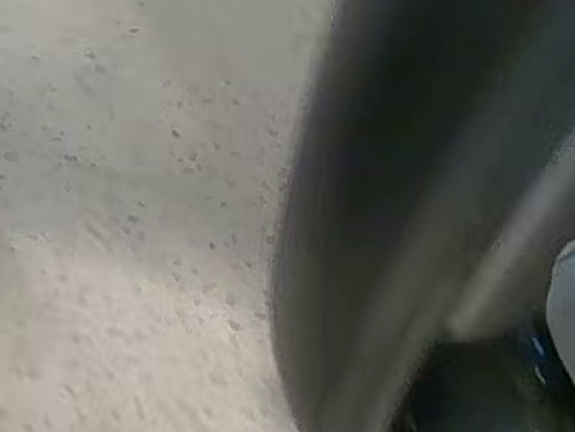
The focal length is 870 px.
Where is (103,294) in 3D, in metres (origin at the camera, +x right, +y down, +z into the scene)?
(-0.058, 0.025, 0.268)

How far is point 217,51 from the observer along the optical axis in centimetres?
33.9

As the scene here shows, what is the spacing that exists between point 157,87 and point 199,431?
137mm

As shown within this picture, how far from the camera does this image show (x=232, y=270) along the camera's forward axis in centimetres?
27.9

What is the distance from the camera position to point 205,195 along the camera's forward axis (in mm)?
296

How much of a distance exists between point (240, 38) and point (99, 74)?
57 millimetres

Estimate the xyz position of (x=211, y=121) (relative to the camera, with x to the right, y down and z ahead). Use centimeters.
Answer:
(-2.9, -3.3, 31.7)

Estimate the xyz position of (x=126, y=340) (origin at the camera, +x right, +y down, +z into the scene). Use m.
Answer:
(-0.049, 0.038, 0.259)

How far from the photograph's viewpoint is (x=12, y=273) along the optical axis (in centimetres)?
26.8

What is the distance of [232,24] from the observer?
34.9cm

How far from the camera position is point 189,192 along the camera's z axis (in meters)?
0.296

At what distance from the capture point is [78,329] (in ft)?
0.850

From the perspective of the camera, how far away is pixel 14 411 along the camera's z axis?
240mm

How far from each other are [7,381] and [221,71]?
0.479 ft

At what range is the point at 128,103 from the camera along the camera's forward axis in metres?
0.318
